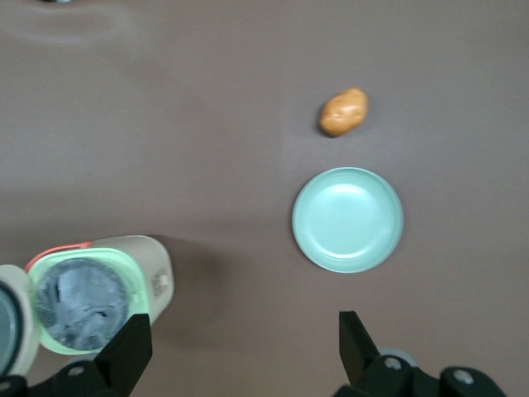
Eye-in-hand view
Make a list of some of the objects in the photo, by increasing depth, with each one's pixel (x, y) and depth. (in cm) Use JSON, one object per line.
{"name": "gray cloth", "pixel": [82, 303], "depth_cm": 46.0}
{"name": "brown potato", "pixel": [347, 110], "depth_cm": 54.8}
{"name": "light blue plate", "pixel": [346, 219], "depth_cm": 60.7}

